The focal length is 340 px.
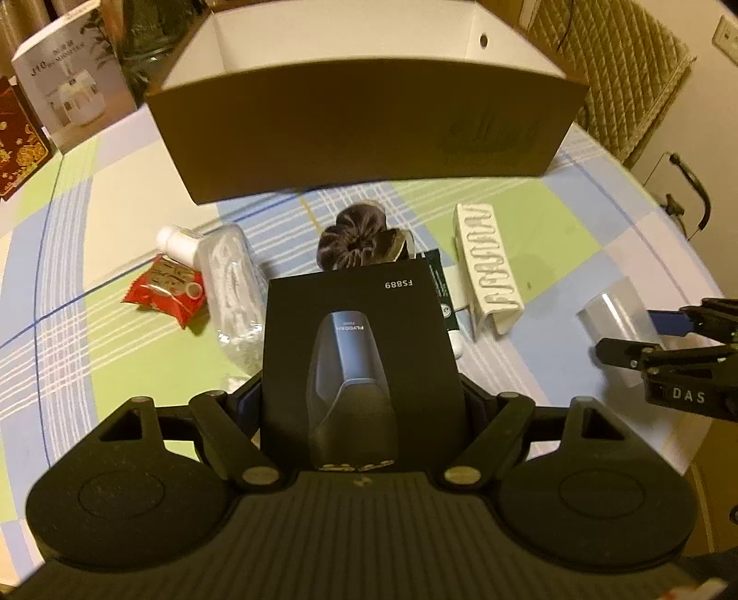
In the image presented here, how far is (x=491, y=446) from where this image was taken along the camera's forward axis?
70 millimetres

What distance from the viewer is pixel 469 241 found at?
0.686ft

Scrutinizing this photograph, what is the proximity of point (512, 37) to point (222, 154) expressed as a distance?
32.5 cm

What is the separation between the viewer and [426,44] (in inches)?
14.57

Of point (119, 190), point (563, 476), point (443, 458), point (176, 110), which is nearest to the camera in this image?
point (563, 476)

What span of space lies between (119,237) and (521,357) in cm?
34.7

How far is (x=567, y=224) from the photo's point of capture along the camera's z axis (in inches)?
10.78

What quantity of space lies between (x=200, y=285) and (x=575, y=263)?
29.8 cm

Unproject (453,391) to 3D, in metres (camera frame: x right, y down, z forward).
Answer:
(0.033, 0.035, 0.118)

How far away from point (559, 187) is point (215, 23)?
43.6cm

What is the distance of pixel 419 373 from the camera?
12.4 centimetres

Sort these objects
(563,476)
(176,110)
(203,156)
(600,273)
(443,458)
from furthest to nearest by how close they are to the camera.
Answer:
(600,273)
(203,156)
(176,110)
(443,458)
(563,476)

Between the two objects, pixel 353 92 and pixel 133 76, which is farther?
pixel 133 76

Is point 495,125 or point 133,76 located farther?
point 133,76

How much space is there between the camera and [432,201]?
0.279 meters

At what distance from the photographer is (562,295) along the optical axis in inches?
9.40

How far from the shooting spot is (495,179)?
0.971 ft

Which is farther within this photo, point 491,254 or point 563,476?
point 491,254

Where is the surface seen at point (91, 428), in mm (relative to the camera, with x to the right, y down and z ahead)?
(-198, 98, 179)

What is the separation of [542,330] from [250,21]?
45.4cm

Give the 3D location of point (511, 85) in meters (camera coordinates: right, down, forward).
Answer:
(0.109, -0.153, 0.201)

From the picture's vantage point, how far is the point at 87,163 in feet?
1.001

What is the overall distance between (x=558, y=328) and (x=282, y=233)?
0.223m
